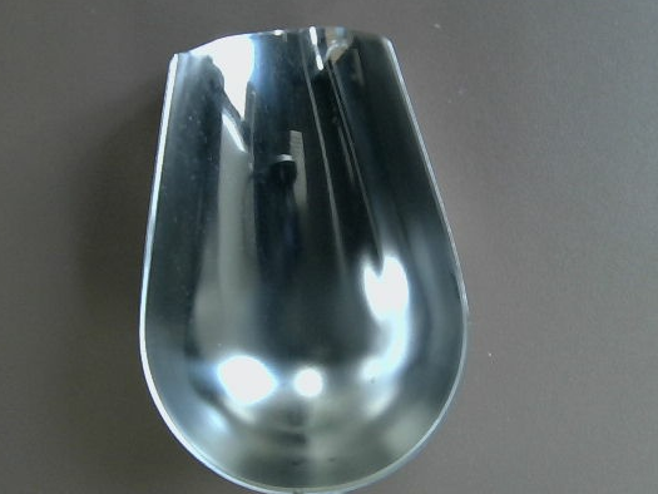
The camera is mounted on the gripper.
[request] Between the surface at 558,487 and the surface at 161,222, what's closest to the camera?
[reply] the surface at 161,222
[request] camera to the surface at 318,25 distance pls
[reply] 0.202 metres
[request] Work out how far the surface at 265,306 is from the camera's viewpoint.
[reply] 0.188 metres
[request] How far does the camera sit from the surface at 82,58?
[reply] 0.206 metres
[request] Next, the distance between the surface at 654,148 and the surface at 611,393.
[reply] 0.090 metres
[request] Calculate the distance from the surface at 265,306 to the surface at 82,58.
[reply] 0.113 metres
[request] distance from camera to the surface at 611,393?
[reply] 0.219 metres
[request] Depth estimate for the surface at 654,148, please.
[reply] 0.208 metres
